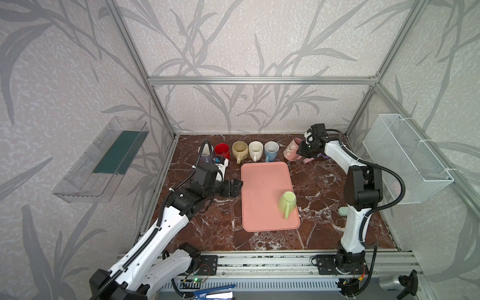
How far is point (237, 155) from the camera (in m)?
1.035
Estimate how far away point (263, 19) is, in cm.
78.2
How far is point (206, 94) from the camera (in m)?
1.052
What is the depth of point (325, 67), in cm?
94.6
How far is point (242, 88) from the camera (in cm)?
103.4
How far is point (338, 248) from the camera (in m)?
0.699
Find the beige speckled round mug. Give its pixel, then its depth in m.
(239, 149), 1.106 m
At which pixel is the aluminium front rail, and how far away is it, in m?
(274, 270), 0.744 m
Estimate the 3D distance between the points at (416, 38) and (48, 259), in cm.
148.9
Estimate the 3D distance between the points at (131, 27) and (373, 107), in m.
1.259
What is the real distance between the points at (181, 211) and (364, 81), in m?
1.048
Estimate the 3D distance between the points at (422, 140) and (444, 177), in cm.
15.5
